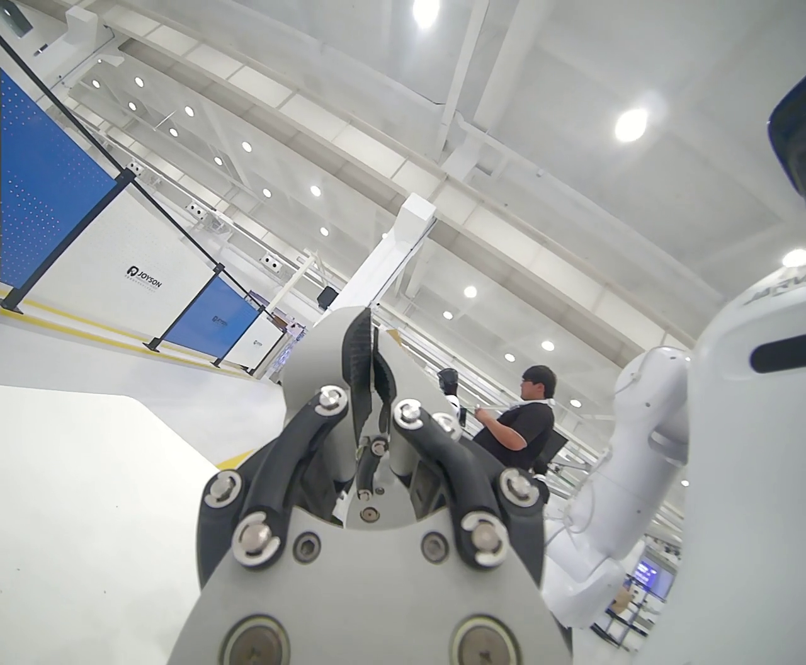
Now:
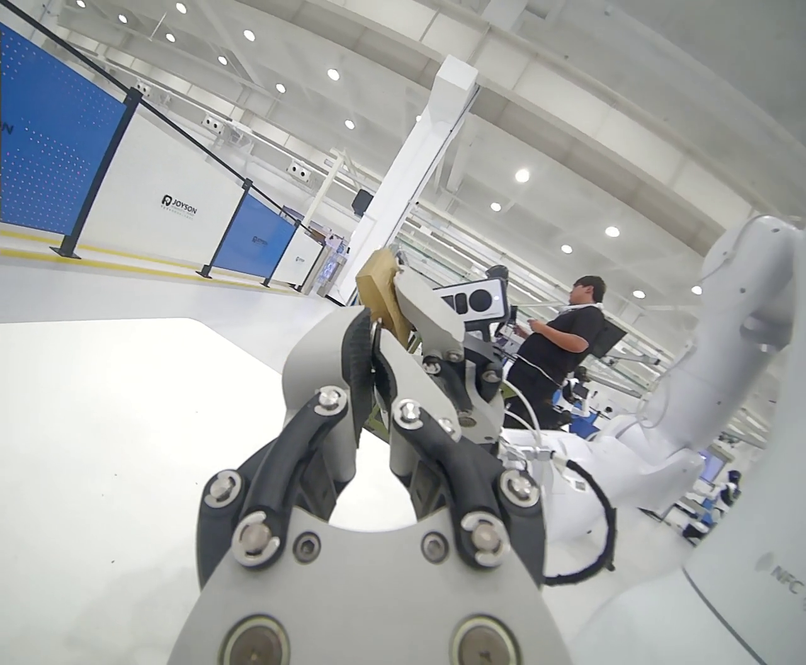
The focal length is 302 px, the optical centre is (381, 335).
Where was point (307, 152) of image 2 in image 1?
[282, 247]
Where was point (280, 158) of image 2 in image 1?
[255, 249]
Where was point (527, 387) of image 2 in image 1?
hidden
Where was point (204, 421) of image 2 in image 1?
[124, 519]
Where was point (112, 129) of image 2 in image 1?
[96, 199]
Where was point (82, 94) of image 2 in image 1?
[76, 163]
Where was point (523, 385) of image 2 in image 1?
hidden
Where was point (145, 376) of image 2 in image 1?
[68, 459]
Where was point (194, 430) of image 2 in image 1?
[111, 528]
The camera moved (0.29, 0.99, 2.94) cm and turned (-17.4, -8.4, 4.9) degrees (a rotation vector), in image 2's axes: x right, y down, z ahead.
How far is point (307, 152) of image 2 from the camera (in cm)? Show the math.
Same point in image 1: (282, 247)
Lens distortion: small
Corrected for the turn = (282, 247) rotated by (17.4, 8.4, -4.9) degrees = (307, 149)
Shift in y = 149 - 152 = -3 px, too small to triangulate
Depth by eye ≈ 654.7 cm
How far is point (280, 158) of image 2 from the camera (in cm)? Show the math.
Same point in image 1: (255, 249)
Lens distortion: small
Corrected for the turn = (255, 249) rotated by (17.4, 8.4, -4.9) degrees = (280, 156)
Shift in y = 156 - 158 = -2 px, too small to triangulate
Depth by eye ≈ 648.9 cm
